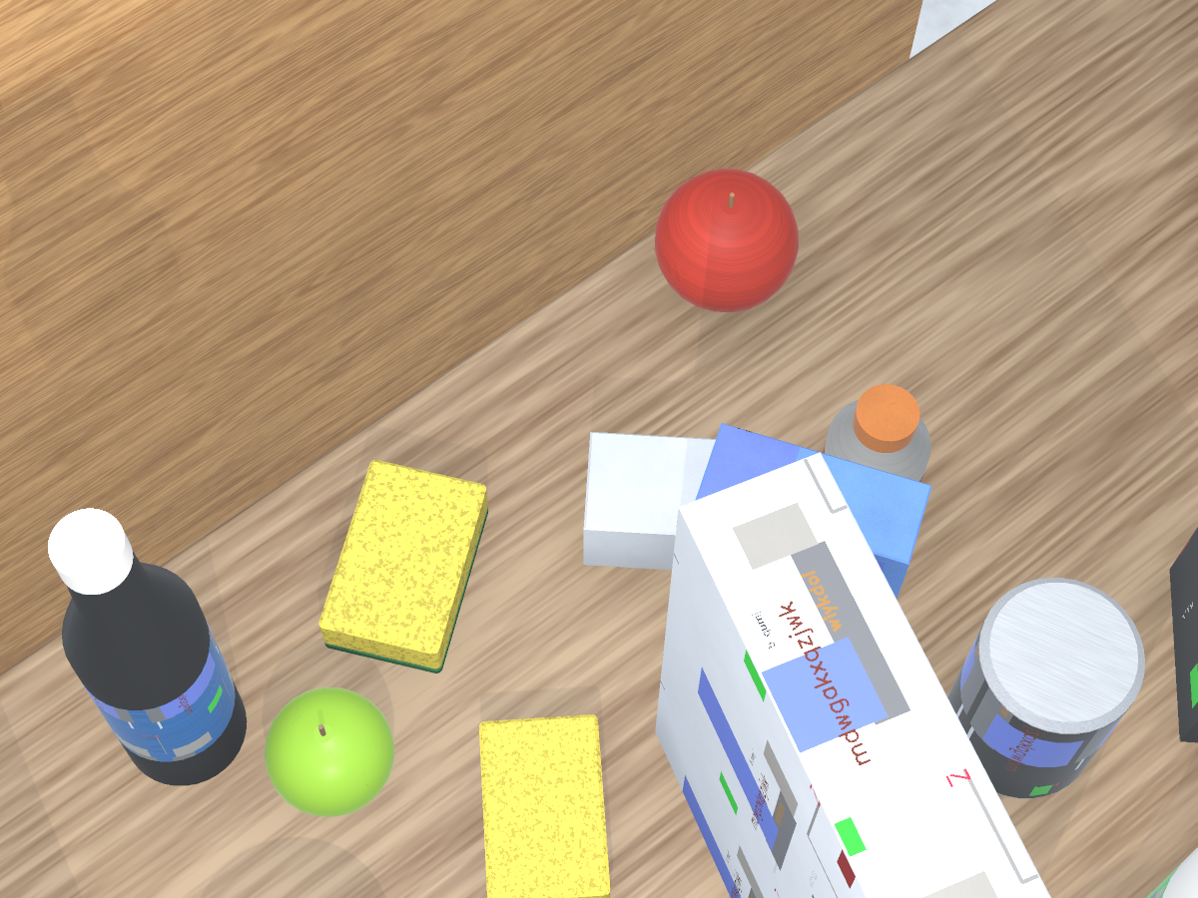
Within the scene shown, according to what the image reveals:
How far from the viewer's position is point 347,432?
188.8 centimetres

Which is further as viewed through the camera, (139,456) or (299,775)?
(139,456)

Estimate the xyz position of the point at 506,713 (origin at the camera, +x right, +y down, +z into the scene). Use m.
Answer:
(-0.045, 0.131, 1.043)

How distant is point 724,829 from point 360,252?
0.815m

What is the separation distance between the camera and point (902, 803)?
29.29 inches

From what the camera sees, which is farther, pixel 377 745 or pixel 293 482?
pixel 293 482

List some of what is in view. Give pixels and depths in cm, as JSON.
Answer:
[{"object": "bottle", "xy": [145, 654], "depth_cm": 88.7}, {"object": "block", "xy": [639, 496], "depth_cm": 104.2}]

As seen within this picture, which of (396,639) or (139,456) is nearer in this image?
(396,639)

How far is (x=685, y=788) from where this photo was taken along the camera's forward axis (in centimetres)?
101.4

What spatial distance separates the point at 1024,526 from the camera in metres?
1.088

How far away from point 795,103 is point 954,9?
39.4 centimetres

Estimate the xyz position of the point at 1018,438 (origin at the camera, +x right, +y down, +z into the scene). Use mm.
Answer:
(220, -5, 1110)

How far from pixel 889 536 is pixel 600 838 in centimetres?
21.5

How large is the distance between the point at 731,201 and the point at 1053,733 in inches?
12.66

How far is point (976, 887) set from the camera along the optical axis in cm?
73.1

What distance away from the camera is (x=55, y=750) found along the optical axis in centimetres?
103.3

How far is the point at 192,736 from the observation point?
0.970 metres

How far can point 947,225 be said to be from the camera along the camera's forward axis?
116.5 centimetres
